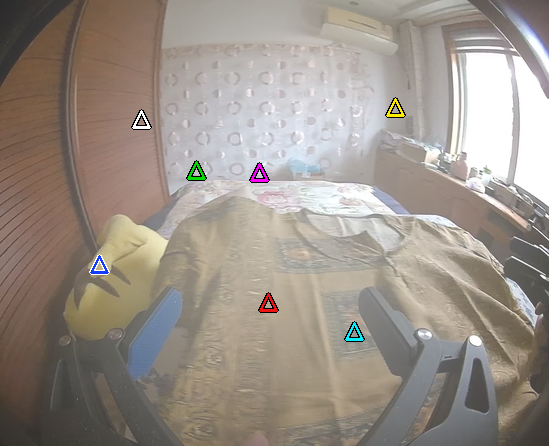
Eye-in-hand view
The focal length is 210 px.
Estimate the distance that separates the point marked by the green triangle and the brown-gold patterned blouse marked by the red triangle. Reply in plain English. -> Best guess: 205.1 centimetres.
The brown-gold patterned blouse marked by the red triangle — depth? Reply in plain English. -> 22.8 centimetres, roughly.
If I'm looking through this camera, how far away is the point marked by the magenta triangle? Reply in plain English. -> Around 207.8 centimetres.
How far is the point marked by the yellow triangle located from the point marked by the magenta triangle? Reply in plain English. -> I get 173.6 centimetres.
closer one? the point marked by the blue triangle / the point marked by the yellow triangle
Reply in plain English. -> The point marked by the blue triangle is closest.
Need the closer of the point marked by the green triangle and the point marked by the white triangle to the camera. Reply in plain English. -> The nearer one is the point marked by the white triangle.
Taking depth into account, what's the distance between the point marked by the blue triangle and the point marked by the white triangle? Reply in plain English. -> Around 80.3 centimetres, point to point.
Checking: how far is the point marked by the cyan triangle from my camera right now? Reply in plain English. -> I'd say 19.4 centimetres.
